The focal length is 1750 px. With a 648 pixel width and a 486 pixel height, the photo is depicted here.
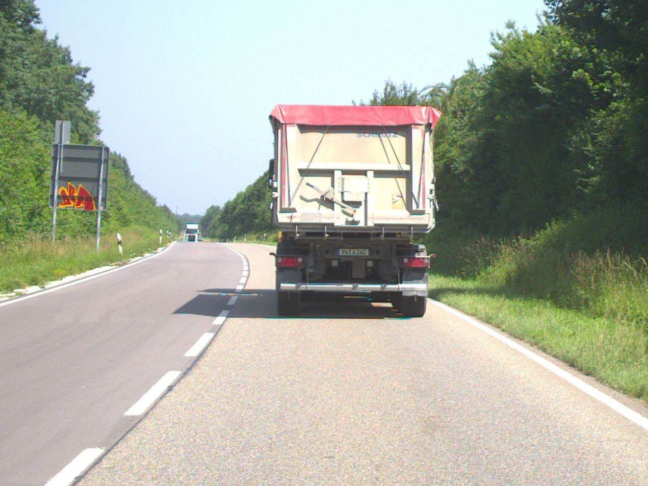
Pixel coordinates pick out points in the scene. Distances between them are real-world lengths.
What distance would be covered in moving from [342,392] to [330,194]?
37.0ft

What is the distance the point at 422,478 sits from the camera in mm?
10572

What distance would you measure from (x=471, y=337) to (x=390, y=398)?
800 centimetres

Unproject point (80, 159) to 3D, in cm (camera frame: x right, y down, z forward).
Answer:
(-962, -327, 6941)

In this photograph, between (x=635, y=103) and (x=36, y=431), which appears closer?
(x=36, y=431)

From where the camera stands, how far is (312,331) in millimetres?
24189

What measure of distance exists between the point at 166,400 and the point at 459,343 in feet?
25.3

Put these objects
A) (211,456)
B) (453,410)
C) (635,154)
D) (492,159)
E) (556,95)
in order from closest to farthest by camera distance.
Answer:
(211,456) < (453,410) < (635,154) < (556,95) < (492,159)

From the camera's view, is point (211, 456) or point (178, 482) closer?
point (178, 482)

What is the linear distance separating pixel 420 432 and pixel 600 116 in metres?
33.9

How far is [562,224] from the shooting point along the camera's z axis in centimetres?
4895

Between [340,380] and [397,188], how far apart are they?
10121mm

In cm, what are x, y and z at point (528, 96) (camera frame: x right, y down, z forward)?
(581, -414, 4948)

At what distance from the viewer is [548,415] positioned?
45.7 feet

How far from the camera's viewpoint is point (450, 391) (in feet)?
51.7

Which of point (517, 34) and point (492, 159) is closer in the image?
point (517, 34)

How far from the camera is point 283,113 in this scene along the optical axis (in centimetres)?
2694

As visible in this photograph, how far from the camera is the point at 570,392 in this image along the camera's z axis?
51.9 feet

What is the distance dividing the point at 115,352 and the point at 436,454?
880 centimetres

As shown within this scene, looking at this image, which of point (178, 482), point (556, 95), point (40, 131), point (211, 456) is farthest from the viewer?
point (40, 131)

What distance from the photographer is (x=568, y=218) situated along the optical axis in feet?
160

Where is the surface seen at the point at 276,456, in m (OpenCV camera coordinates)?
(-0.31, 1.38, 11.37)

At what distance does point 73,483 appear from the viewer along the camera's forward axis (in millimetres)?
10208
